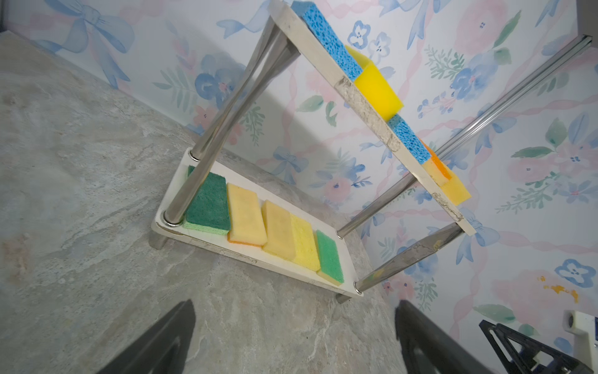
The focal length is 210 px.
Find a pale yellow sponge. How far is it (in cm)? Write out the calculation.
Pixel: (306, 257)
Edges: (297, 217), (307, 268)
Apparent size = √((307 − 297)² + (268 − 217)²) = 52 px
Actual size ≈ 11.7 cm
Distance from the camera = focal length × actual size / apparent size = 210 × 11.7 / 52 = 47.2 cm
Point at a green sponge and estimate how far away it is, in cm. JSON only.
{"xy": [206, 217], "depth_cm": 32.4}
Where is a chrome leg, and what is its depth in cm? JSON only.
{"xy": [426, 247], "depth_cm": 45.9}
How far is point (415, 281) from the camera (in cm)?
80.1
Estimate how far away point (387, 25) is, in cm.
55.6
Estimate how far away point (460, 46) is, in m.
0.628
